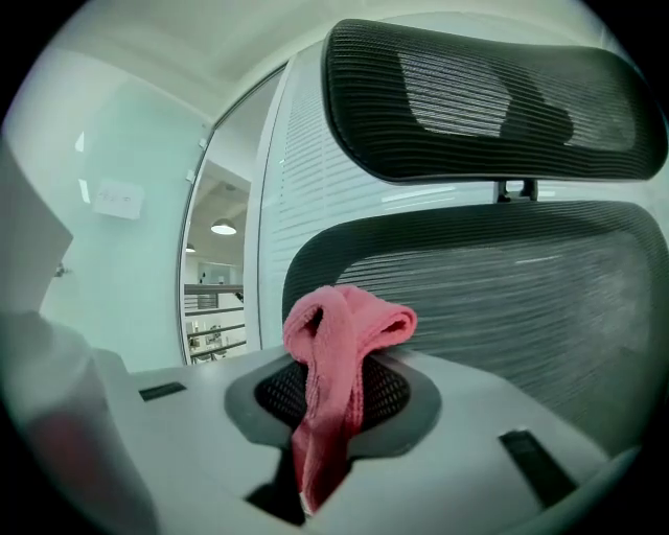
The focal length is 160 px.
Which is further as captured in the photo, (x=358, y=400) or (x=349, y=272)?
(x=349, y=272)

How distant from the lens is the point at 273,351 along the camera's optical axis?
0.081m

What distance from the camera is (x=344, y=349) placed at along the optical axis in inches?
2.69

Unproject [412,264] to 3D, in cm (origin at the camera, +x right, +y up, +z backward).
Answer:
(6.8, -0.1, -12.9)

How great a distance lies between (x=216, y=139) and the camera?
3.346ft

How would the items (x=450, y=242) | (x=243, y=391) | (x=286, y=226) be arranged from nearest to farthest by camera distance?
(x=243, y=391) → (x=450, y=242) → (x=286, y=226)

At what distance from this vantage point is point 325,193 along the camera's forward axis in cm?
27.4

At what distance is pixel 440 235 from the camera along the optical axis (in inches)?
4.82

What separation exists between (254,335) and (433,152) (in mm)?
399

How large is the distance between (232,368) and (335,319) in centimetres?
5.3

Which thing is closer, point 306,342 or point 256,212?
point 306,342

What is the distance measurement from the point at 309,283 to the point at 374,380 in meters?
0.101

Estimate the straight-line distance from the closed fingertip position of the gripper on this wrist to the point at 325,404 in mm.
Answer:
46

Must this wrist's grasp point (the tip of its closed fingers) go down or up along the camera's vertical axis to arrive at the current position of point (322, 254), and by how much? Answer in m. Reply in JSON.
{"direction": "up", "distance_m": 0.062}

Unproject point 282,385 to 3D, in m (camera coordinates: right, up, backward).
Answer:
(-0.025, -0.058, -0.062)

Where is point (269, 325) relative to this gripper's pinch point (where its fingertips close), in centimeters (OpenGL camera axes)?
(-12.4, -7.1, -18.6)

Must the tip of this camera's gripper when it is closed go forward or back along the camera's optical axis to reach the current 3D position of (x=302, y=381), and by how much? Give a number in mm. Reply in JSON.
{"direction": "back", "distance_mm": 29}

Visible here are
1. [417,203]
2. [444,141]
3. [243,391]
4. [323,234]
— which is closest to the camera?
[243,391]

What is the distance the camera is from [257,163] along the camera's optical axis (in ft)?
1.239

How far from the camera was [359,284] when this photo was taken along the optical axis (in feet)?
0.471

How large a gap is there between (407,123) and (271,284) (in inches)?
12.32

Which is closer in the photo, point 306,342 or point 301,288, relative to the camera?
point 306,342

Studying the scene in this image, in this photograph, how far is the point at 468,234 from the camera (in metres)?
0.112

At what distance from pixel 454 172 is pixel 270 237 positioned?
322mm

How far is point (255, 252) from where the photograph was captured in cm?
33.0

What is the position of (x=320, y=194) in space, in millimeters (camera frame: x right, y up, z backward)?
(-26, 128, -279)

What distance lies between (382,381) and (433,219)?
0.134 metres
